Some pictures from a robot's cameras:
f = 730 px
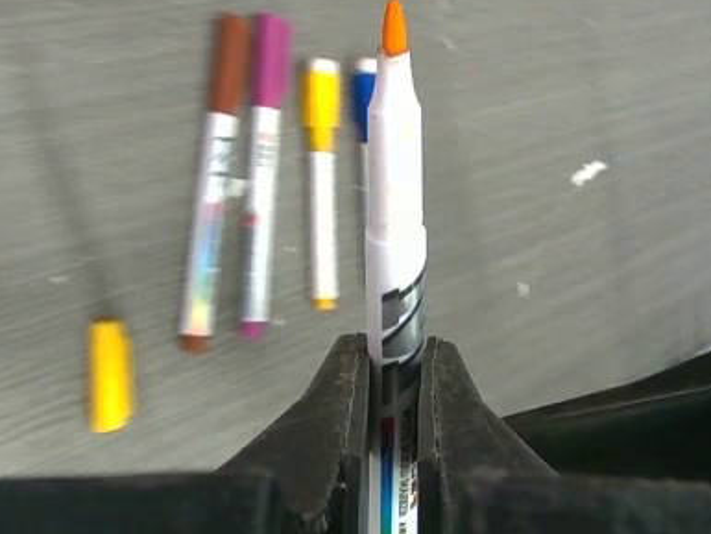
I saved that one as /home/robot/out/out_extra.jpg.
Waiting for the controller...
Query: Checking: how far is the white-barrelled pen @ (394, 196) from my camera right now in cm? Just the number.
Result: 11.1
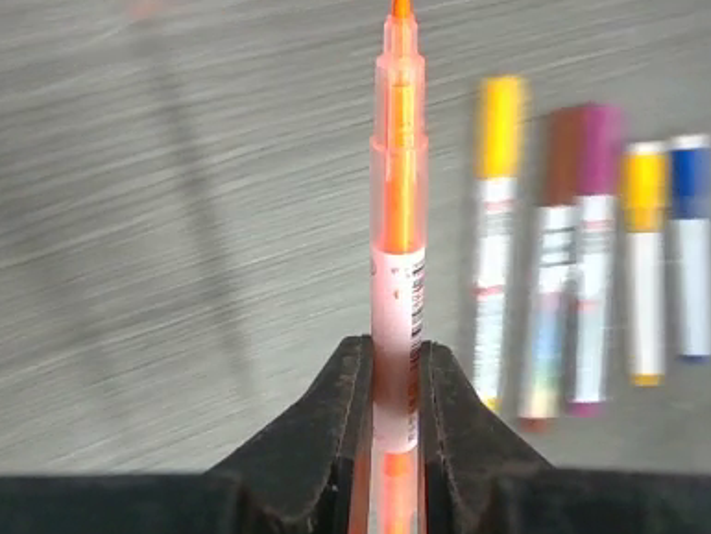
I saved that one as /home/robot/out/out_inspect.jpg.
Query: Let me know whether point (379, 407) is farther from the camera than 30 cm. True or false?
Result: false
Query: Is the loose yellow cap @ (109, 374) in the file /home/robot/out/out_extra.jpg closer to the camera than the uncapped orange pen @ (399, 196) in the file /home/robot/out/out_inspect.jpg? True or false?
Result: false
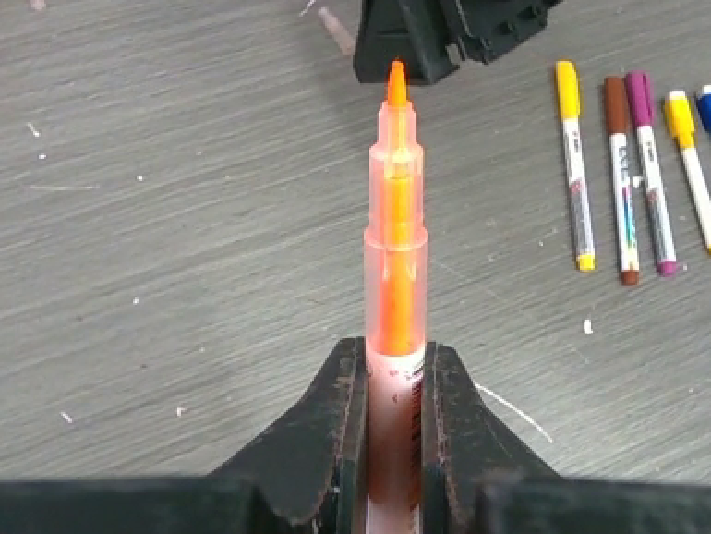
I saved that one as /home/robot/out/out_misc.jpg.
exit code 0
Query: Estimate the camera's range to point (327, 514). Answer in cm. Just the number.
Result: 7.8
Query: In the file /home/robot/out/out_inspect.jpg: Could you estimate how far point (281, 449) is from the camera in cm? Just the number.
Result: 9.0
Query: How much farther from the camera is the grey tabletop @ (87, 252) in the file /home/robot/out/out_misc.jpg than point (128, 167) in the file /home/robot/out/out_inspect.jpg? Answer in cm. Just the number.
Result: 14.9
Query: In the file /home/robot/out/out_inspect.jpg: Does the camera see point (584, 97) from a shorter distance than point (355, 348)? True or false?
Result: false
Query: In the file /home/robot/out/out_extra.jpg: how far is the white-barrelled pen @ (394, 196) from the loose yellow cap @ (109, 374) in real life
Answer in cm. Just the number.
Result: 20.6
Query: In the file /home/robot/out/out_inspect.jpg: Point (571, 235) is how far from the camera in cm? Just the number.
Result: 32.2
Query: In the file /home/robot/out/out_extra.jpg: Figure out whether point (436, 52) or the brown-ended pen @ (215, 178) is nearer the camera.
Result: brown-ended pen @ (215, 178)
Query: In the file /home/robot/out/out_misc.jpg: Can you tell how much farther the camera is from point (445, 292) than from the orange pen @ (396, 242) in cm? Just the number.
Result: 31.4
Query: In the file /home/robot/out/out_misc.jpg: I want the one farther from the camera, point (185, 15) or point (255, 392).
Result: point (185, 15)
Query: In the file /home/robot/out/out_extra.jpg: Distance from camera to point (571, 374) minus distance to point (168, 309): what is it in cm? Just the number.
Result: 14.2
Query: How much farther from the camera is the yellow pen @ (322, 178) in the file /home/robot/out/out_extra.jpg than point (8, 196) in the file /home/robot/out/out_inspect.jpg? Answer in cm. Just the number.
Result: 8.7
